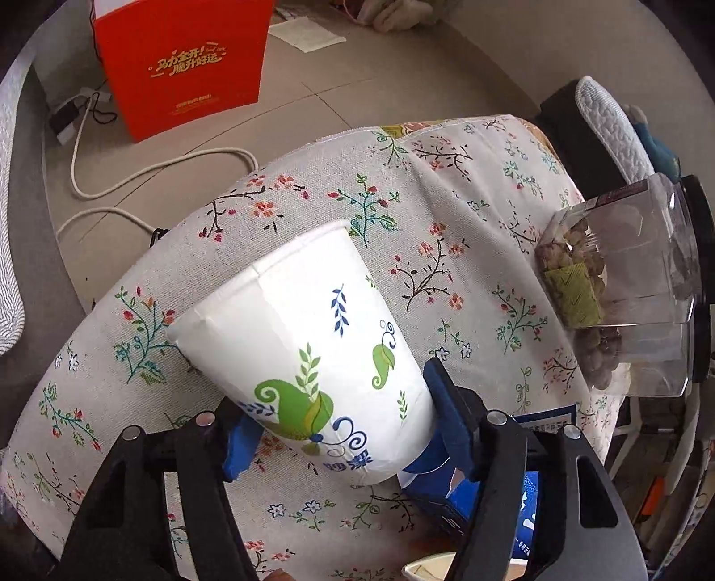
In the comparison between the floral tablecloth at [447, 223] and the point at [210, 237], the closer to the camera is the point at [210, 237].
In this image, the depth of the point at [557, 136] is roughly 11.8 in.
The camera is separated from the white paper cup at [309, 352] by 2.7 in.
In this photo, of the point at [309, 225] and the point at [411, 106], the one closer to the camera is the point at [309, 225].
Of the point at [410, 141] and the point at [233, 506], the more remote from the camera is the point at [410, 141].
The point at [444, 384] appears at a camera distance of 3.7 in.
